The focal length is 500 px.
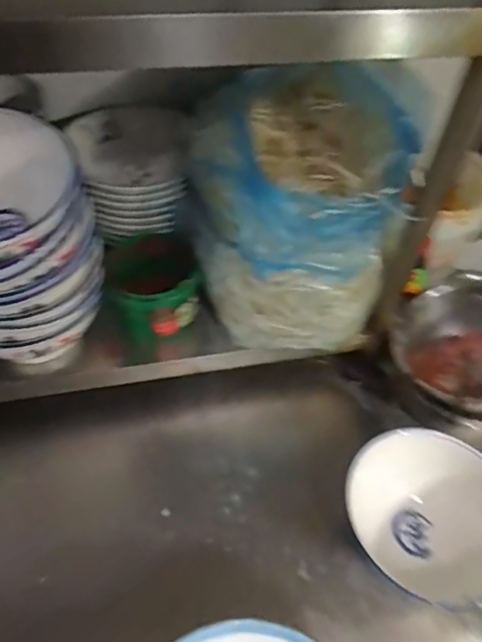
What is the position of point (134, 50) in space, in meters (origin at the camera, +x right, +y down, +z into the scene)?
(-0.090, -0.228, 0.425)

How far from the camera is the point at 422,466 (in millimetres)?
662

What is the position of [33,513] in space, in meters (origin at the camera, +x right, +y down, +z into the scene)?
(-0.311, 0.289, 0.754)

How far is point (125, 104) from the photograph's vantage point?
890mm

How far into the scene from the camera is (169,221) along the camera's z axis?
78.2 cm

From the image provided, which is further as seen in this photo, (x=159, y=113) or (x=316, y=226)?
(x=159, y=113)

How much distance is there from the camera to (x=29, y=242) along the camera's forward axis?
51.1cm

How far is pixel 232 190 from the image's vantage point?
0.65 meters

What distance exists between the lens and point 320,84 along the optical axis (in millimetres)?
739

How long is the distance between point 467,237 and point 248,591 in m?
0.66

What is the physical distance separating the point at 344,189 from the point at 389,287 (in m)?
0.16

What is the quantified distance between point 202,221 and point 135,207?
11.2 centimetres

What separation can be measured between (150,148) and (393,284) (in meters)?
0.48

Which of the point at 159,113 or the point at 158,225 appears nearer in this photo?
the point at 158,225

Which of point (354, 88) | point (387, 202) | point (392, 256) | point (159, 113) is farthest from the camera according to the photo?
point (159, 113)

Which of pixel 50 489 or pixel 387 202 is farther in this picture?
pixel 50 489

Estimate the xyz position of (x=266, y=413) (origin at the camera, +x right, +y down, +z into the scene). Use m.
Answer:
(0.042, 0.154, 0.837)

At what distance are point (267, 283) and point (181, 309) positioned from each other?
138 millimetres

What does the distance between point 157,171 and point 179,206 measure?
0.15 meters

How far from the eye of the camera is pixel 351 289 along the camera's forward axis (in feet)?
2.22

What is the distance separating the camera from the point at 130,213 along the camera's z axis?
29.66 inches

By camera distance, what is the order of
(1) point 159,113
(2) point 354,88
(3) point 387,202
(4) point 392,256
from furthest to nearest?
1. (1) point 159,113
2. (2) point 354,88
3. (4) point 392,256
4. (3) point 387,202

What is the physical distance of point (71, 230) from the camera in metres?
0.56
